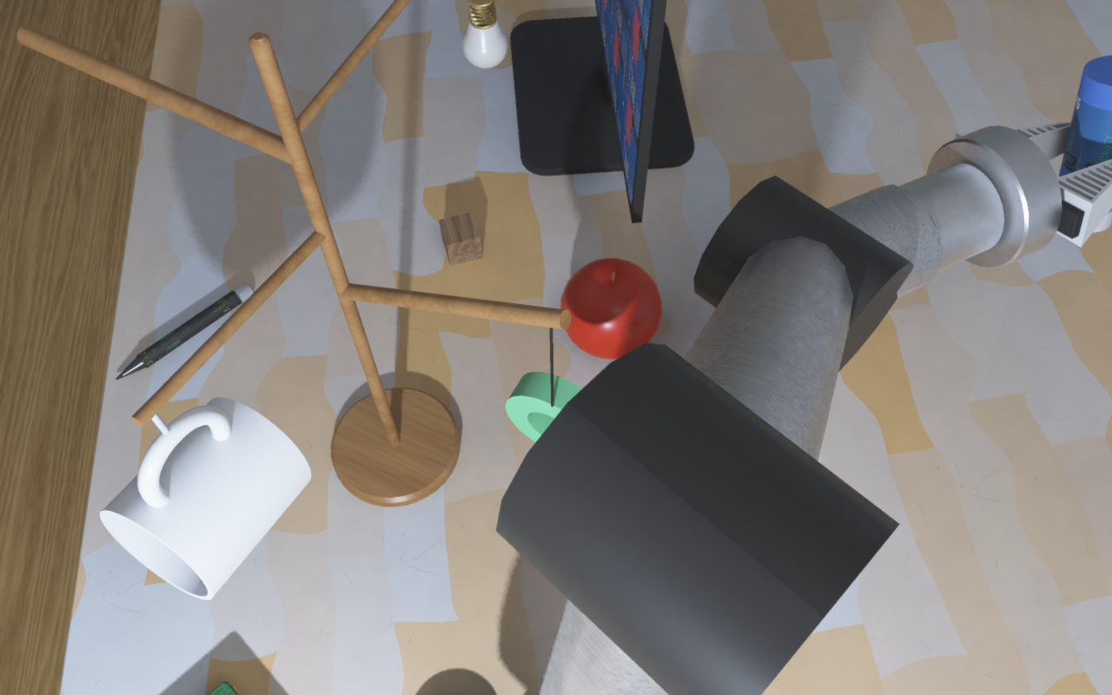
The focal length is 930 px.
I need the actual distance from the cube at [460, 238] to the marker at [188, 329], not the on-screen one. ~243 millimetres.
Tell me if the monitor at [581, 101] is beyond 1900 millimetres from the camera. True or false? False.
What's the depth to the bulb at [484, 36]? ~570 millimetres.
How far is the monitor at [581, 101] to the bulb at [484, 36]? ~380 millimetres.
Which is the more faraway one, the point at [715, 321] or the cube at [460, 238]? The cube at [460, 238].
